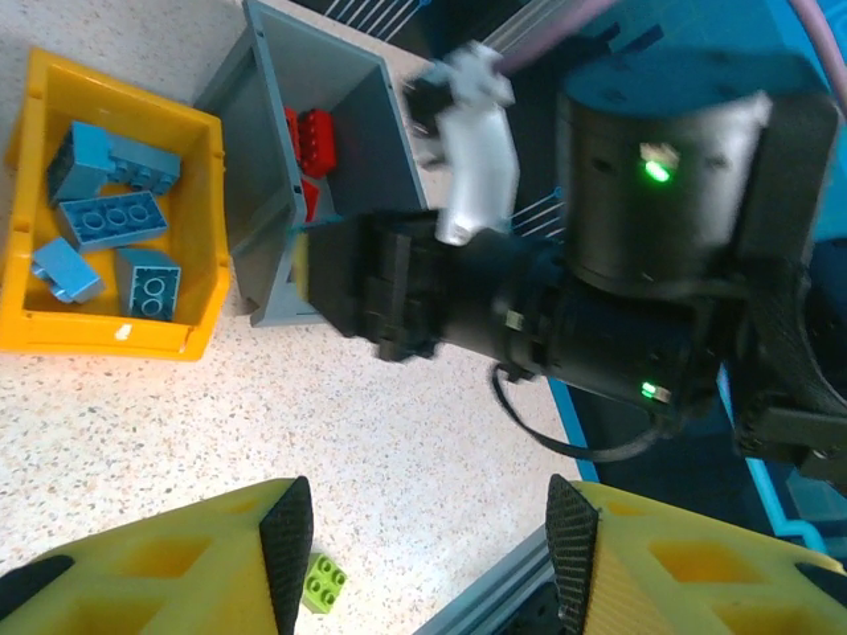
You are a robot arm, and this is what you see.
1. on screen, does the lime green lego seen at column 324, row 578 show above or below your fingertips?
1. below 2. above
1
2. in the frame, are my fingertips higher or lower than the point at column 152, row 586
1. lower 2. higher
2
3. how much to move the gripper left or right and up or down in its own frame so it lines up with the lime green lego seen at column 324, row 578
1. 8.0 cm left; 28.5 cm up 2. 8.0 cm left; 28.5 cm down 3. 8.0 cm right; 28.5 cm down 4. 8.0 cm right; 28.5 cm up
2
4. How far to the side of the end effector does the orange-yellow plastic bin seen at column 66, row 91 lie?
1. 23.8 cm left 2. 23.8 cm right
1
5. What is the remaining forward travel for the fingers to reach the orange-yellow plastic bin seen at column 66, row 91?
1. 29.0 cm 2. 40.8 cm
1
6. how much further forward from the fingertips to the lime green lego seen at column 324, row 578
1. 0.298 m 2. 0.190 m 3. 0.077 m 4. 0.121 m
2
